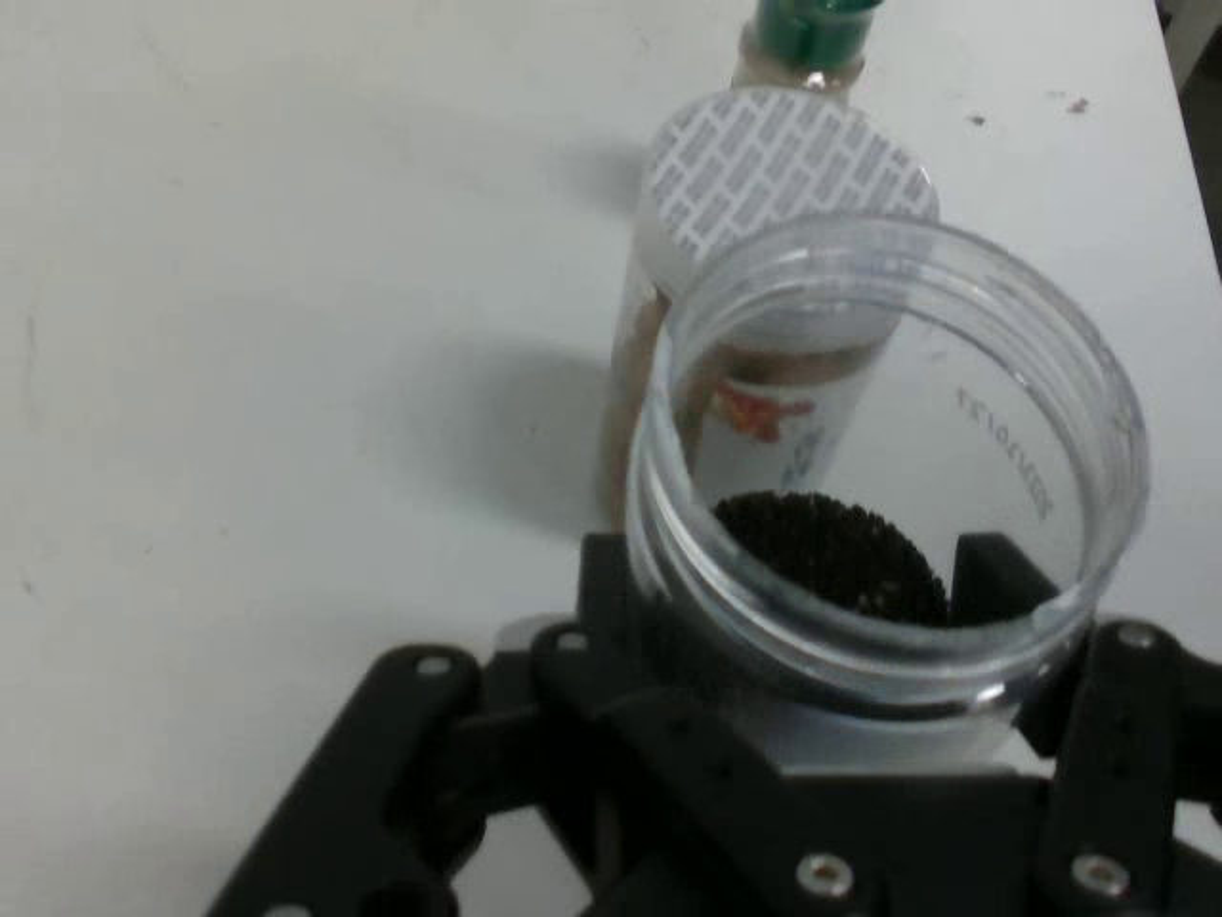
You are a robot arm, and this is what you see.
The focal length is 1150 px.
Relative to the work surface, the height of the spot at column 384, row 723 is 6.4in.
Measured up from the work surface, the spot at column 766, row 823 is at 7.4in.
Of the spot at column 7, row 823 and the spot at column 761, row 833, the spot at column 7, row 823 is lower.
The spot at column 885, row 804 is 7.0in above the work surface.
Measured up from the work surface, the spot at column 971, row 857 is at 7.2in.
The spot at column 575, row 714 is 6.5in above the work surface.
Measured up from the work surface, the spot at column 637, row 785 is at 6.9in.
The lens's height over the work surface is 11.3in.
